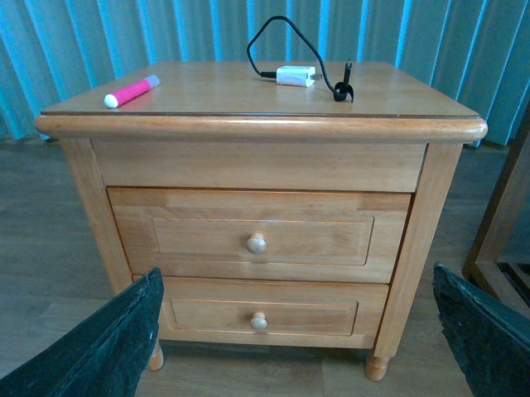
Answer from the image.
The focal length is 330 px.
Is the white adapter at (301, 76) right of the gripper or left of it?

Right, judging by the image.

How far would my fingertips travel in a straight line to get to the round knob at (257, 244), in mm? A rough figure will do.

About 315 mm.

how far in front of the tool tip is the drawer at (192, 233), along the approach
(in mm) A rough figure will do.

Around 277 mm forward.

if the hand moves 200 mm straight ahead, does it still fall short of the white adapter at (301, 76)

Yes.

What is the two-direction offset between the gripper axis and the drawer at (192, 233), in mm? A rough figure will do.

To line the gripper up with the drawer at (192, 233) in its own frame, it should move 104 mm to the left and 182 mm down.

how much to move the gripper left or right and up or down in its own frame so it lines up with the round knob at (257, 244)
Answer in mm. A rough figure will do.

In the end effector's frame, pointing the fingers straight at the round knob at (257, 244) calls for a shift of 19 mm to the left and 183 mm down.

